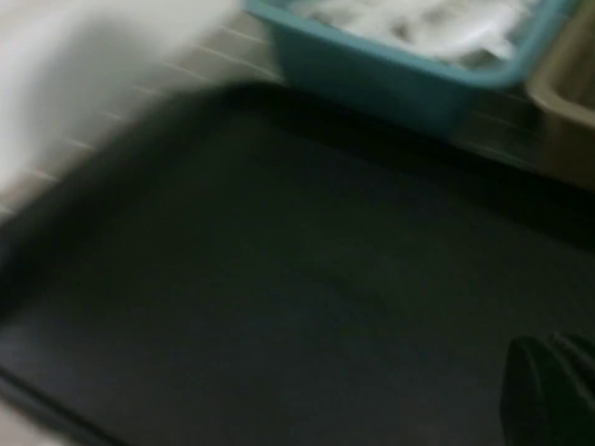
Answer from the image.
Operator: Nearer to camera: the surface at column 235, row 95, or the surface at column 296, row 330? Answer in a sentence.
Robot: Pretty sure it's the surface at column 296, row 330.
